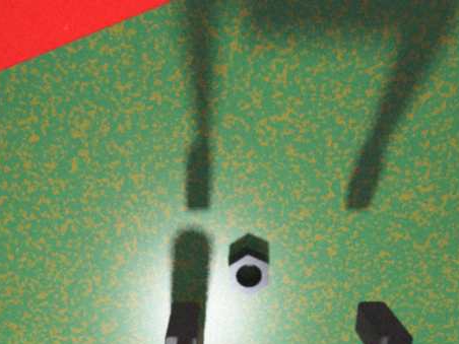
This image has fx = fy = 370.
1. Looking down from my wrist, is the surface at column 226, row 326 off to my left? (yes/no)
yes
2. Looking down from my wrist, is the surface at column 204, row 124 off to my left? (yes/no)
yes
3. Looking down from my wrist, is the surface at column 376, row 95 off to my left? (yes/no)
no
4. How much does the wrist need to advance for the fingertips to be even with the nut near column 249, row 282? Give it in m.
0.041 metres or so.
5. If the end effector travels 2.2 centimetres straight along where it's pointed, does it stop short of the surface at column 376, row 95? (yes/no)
yes
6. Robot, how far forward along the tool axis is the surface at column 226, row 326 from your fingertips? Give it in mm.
Something like 47 millimetres.
